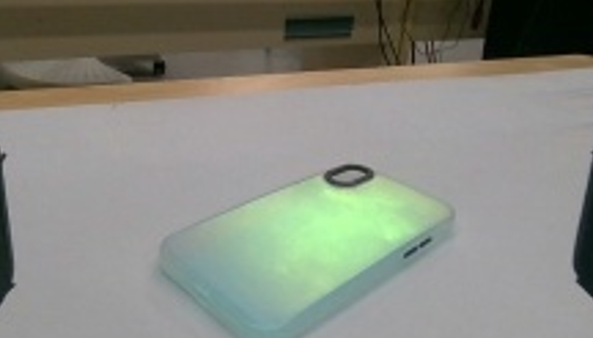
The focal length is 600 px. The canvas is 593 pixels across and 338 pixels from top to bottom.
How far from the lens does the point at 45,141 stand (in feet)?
1.197

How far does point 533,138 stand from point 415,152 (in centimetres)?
10.3

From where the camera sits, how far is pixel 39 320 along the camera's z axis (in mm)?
229

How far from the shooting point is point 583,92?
56.0 cm

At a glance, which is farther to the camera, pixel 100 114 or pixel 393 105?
pixel 393 105

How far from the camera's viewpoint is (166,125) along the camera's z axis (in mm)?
408

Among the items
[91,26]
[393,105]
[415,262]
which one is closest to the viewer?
[415,262]

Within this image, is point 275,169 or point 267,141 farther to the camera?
point 267,141

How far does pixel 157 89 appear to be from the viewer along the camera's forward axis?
525 millimetres

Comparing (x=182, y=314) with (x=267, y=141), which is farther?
(x=267, y=141)

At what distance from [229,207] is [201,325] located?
9.2cm

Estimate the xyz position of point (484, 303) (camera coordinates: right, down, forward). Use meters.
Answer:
(0.081, 0.058, 0.275)

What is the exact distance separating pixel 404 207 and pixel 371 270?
2.23 inches

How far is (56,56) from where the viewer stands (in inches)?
53.98

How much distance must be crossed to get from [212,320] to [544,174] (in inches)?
10.03

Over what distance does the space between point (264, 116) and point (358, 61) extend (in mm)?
1334

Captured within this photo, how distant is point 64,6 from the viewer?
1321 mm

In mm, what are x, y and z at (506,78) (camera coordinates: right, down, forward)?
(196, -86, 580)

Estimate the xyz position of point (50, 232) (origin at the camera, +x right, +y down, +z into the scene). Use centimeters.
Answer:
(-11.9, 3.1, 28.0)

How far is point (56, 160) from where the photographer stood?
1.125 ft

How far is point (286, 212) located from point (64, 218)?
0.370ft

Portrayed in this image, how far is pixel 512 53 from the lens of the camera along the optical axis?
1.603 m

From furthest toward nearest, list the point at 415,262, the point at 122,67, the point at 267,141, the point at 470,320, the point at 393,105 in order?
the point at 122,67 → the point at 393,105 → the point at 267,141 → the point at 415,262 → the point at 470,320
